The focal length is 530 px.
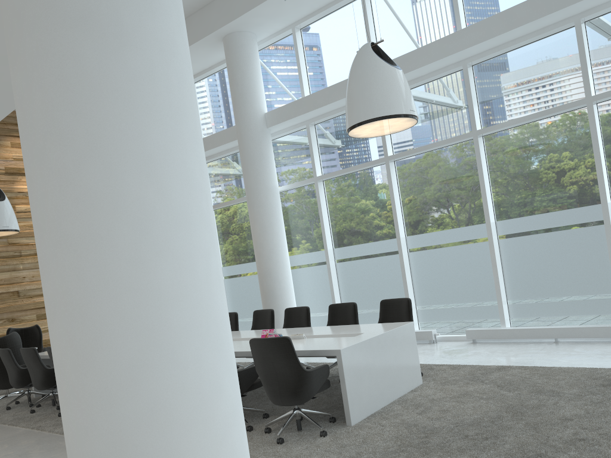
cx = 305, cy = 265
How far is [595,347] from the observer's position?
667cm

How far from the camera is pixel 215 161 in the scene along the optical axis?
11.9 meters

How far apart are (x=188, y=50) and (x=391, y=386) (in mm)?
4327

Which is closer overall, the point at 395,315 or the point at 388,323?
the point at 388,323

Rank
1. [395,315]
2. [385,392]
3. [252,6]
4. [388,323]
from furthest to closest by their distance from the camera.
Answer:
1. [252,6]
2. [395,315]
3. [388,323]
4. [385,392]

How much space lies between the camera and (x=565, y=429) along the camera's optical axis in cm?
410

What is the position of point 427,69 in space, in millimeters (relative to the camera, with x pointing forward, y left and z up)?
(8191, -1889, 3038)

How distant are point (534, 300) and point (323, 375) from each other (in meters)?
4.36

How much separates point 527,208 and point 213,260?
6854 mm

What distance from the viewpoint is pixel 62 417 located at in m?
1.88

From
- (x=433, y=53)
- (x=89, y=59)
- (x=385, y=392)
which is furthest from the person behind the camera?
(x=433, y=53)

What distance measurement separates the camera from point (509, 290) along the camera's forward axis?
8049 mm

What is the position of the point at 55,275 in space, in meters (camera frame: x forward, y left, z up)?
(1.78, 0.84, -0.03)

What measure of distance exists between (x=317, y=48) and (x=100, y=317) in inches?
367

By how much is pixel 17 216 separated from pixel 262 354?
11507mm

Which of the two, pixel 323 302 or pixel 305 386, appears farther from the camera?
pixel 323 302

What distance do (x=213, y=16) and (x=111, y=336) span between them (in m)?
9.60

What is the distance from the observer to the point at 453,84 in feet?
27.3

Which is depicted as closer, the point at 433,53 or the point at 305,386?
the point at 305,386

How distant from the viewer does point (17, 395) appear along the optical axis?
946cm

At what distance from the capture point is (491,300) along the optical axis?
825cm

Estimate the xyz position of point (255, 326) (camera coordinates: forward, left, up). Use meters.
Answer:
(8.40, 0.79, -0.97)

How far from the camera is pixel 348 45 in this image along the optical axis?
9520mm
